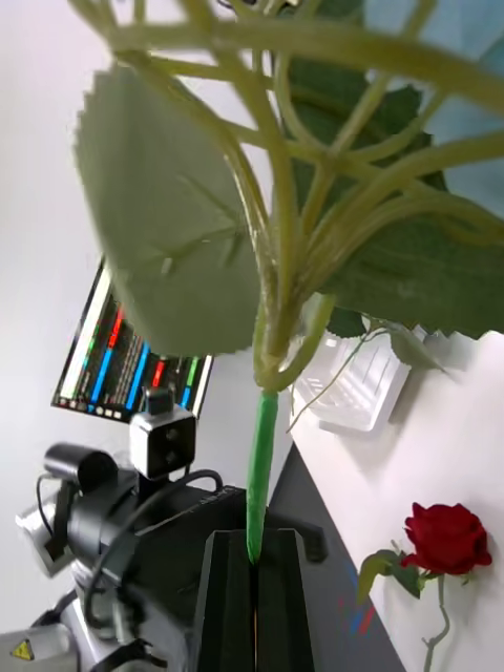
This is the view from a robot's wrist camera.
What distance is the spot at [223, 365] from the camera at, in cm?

254.4 cm

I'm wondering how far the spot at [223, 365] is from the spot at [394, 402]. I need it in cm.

197.7 cm

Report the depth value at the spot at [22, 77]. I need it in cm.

190.4 cm

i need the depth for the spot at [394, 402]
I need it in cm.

60.2 cm

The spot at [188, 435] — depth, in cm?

30.1 cm

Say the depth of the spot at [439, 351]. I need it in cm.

57.3 cm

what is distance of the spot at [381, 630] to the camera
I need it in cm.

165.2 cm

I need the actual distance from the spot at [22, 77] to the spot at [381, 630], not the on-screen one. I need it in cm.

289.4 cm

